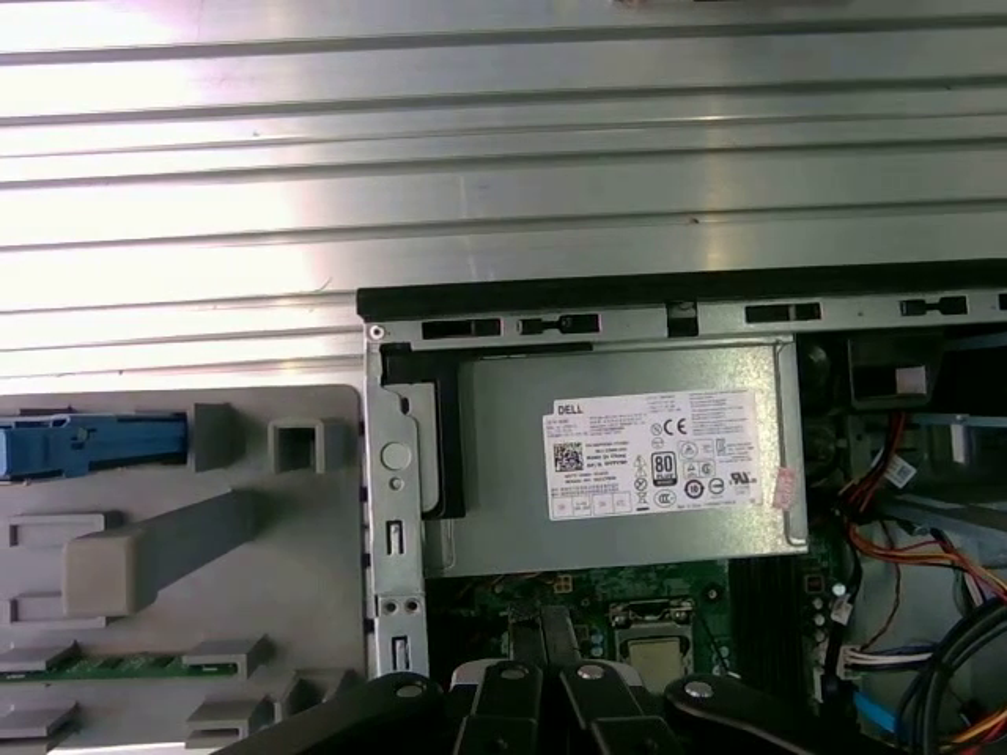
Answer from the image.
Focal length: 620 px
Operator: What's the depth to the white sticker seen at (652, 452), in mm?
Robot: 221 mm or so.
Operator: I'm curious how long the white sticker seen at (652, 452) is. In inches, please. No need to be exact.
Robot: It's about 3 in long.
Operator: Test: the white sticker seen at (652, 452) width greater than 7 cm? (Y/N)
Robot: N.
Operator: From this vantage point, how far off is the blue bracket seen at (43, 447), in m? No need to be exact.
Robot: That's 0.22 m.
